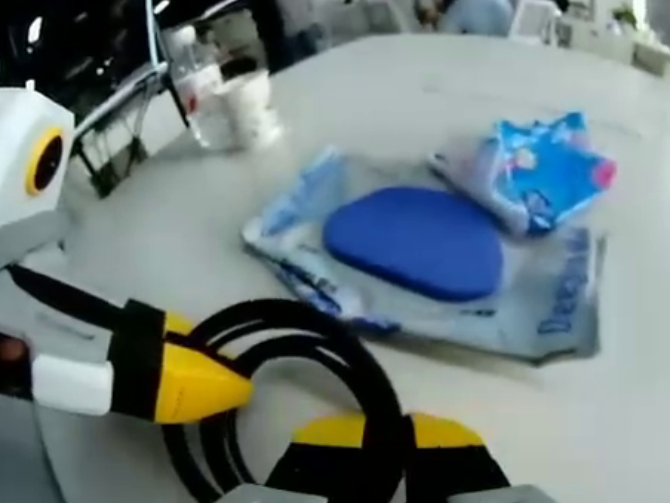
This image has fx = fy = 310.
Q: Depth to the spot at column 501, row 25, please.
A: 133.5 cm
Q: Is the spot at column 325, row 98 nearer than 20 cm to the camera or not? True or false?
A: false
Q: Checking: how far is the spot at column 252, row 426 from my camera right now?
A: 13.1 cm
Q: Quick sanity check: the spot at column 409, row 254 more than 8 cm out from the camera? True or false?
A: true
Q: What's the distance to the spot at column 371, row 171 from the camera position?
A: 22.8 cm
